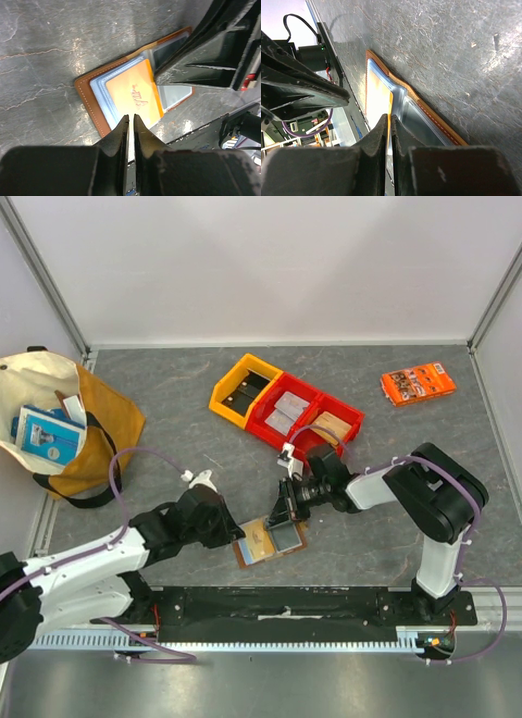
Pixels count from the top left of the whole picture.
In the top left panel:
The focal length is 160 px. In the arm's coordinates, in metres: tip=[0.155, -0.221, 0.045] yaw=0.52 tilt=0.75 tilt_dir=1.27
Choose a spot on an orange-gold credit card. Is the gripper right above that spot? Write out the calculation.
Orange-gold credit card: pixel (131, 89)
Where the gripper would land: (116, 109)
Gap right in the picture ≈ 0.018 m
Gap up in the picture ≈ 0.018 m
Picture right, in the arm's axes = (cos(yaw), sin(yaw)) = (cos(0.52), sin(0.52)) = (0.868, 0.497)
Picture up, in the arm's axes = (-sin(yaw), cos(yaw)) = (-0.497, 0.868)
Move = gap right · picture right + gap up · picture up = 0.018 · (0.868, 0.497) + 0.018 · (-0.497, 0.868) = (0.007, 0.025) m
Goal = tip + move = (0.155, -0.221) + (0.007, 0.025) = (0.162, -0.196) m
Distance to move = √(0.007² + 0.025²) = 0.026 m
Lined up (within 0.02 m)? 0.026 ≥ 0.02, so no
